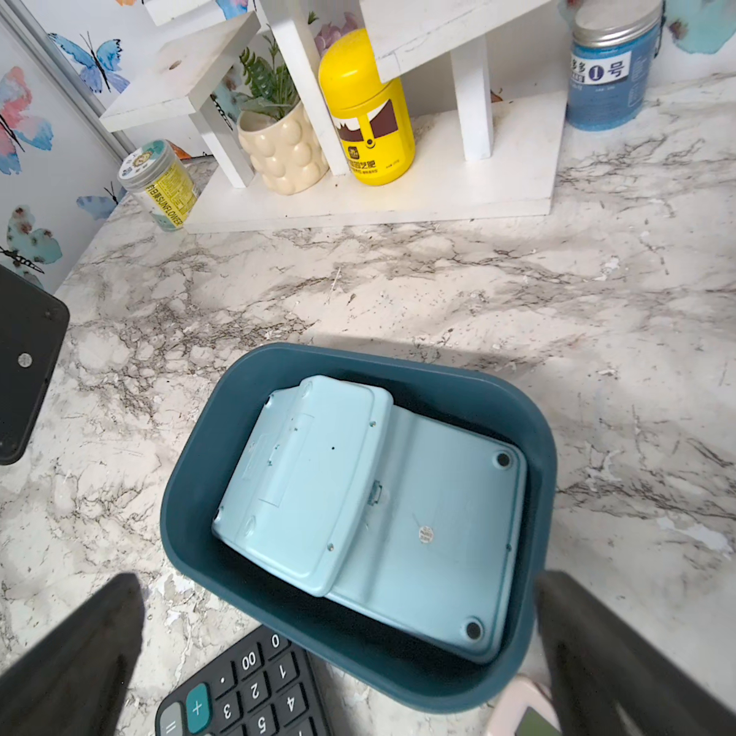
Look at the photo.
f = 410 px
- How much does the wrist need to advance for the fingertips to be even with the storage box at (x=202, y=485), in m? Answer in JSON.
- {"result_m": 0.186}
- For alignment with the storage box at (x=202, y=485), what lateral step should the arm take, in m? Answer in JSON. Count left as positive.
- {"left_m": 0.101}
